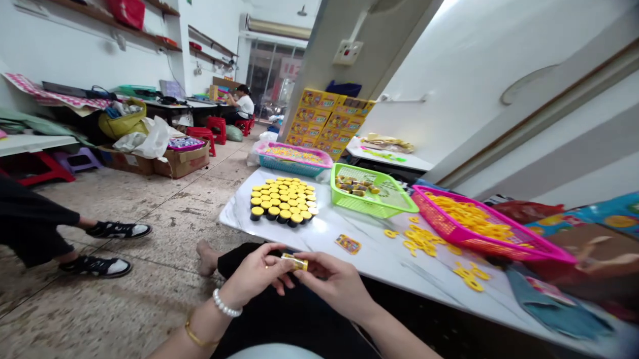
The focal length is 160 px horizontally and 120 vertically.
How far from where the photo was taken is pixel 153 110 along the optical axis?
1.278 m

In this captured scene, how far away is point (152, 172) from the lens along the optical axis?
1107mm

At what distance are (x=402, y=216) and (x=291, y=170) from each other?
482 mm

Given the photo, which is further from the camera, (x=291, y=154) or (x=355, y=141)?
(x=355, y=141)

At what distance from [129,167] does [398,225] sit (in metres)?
2.046

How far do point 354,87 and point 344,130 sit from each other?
241 millimetres

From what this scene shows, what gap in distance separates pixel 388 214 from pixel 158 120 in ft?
5.317

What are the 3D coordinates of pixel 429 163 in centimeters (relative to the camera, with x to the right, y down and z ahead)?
(100.1, -20.7, 199.4)

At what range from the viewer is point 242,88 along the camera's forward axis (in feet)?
8.458

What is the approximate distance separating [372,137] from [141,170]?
8.413 feet

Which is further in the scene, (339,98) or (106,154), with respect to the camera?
(106,154)

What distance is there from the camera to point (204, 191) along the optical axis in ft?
4.119

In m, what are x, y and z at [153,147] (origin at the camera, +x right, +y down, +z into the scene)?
(-1.226, -0.322, 0.867)

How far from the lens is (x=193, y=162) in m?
1.290

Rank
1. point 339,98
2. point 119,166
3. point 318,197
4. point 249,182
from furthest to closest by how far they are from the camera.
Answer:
point 119,166, point 339,98, point 318,197, point 249,182

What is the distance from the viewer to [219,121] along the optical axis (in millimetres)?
2016

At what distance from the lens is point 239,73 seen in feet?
10.978

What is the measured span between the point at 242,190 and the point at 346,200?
36.8 cm

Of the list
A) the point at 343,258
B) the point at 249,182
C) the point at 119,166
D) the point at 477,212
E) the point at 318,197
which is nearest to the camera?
the point at 343,258

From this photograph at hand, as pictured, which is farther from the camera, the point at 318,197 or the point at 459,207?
the point at 459,207

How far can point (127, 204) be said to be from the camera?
32.23 inches

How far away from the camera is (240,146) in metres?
2.403

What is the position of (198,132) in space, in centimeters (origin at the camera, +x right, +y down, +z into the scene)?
(-137.6, -74.2, 150.5)
